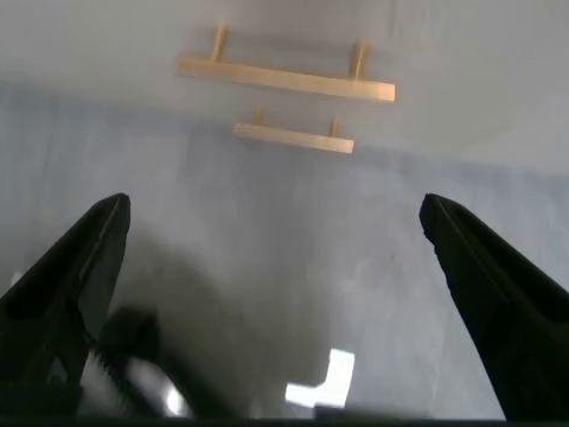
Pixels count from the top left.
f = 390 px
distance from camera to the point at (242, 380):
28 inches.
distance camera to the point at (23, 157):
28 inches.
the point at (311, 386) observed depth:
27 inches.
spatial distance the point at (242, 380) to the point at (314, 159):
16 inches.
